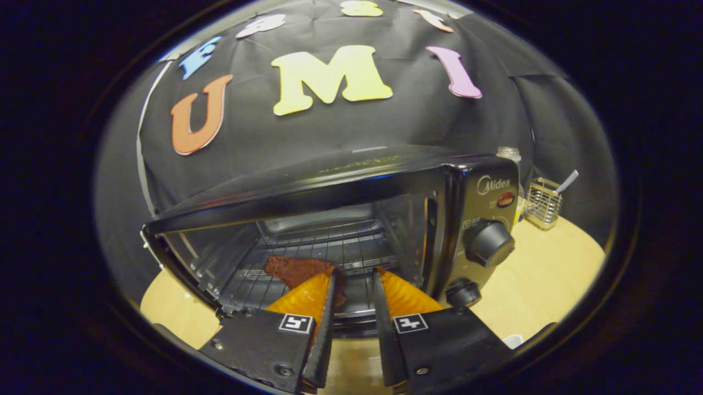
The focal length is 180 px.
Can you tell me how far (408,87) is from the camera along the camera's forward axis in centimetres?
41.2

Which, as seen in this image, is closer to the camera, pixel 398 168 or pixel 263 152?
pixel 398 168

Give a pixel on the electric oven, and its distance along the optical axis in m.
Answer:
(341, 219), 0.354 m

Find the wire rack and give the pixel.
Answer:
[329, 257]

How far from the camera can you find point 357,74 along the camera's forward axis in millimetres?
399

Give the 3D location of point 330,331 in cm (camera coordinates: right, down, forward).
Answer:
(-1.1, 7.7, 6.6)

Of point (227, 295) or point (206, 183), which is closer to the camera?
point (227, 295)

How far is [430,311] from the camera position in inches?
2.72

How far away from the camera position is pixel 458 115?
0.438m

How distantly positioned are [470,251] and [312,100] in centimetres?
52.5

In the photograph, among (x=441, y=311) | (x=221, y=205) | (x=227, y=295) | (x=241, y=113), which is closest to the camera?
(x=441, y=311)

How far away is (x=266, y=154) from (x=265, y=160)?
0.018 metres

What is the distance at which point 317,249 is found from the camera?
0.289m

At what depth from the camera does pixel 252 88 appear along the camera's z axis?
37.5 centimetres

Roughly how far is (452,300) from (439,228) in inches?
3.77

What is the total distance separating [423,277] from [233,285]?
0.250 m

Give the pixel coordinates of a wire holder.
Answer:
(542, 202)

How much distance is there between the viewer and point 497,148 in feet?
1.549

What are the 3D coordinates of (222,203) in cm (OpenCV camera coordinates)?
(-8.1, 0.2, 8.8)

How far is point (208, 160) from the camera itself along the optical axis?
1.276ft
